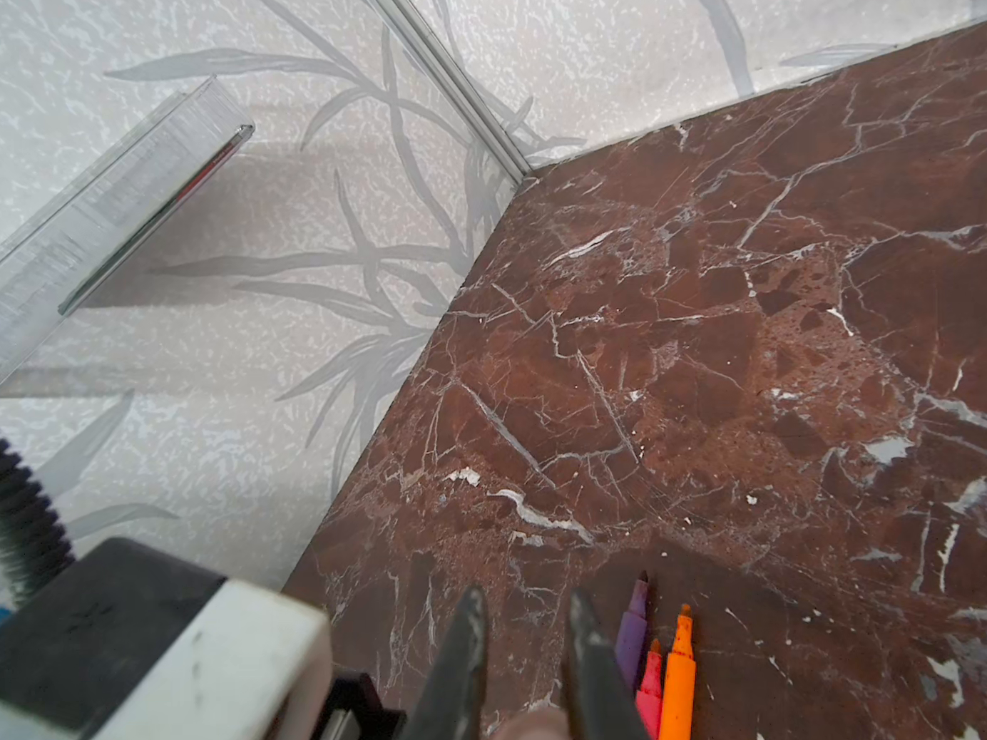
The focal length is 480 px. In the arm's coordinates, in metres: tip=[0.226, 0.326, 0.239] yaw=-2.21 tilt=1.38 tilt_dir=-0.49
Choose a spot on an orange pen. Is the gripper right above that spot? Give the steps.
Orange pen: pixel (680, 666)
Spot straight below the gripper: (512, 609)
Error right in the picture ≈ -0.053 m (as if seen from straight overhead; perspective puts the point's pixel right of the landing spot)
Error up in the picture ≈ 0.048 m (as if seen from straight overhead; perspective puts the point's pixel below the landing spot)
Picture right, in the arm's axes = (cos(yaw), sin(yaw)) = (cos(-2.21), sin(-2.21)) = (-0.597, -0.803)
Picture up, in the arm's axes = (-sin(yaw), cos(yaw)) = (0.803, -0.597)
Move = error right × picture right + error up × picture up = -0.053 × (-0.597, -0.803) + 0.048 × (0.803, -0.597) = (0.070, 0.014) m
Target = tip + move = (0.226, 0.326) + (0.070, 0.014) = (0.296, 0.340) m
Length of the move = √(0.070² + 0.014²) = 0.071 m
Lined up (within 0.02 m)? 0.071 ≥ 0.02, so no
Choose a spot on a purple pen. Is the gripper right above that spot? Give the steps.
Purple pen: pixel (632, 622)
Spot straight below the gripper: (512, 609)
Error right in the picture ≈ -0.077 m (as if seen from straight overhead; perspective puts the point's pixel right of the landing spot)
Error up in the picture ≈ 0.075 m (as if seen from straight overhead; perspective puts the point's pixel below the landing spot)
Picture right, in the arm's axes = (cos(yaw), sin(yaw)) = (cos(-2.21), sin(-2.21)) = (-0.597, -0.803)
Picture up, in the arm's axes = (-sin(yaw), cos(yaw)) = (0.803, -0.597)
Move = error right × picture right + error up × picture up = -0.077 × (-0.597, -0.803) + 0.075 × (0.803, -0.597) = (0.106, 0.017) m
Target = tip + move = (0.226, 0.326) + (0.106, 0.017) = (0.332, 0.343) m
Length of the move = √(0.106² + 0.017²) = 0.107 m
Lined up (within 0.02 m)? 0.107 ≥ 0.02, so no
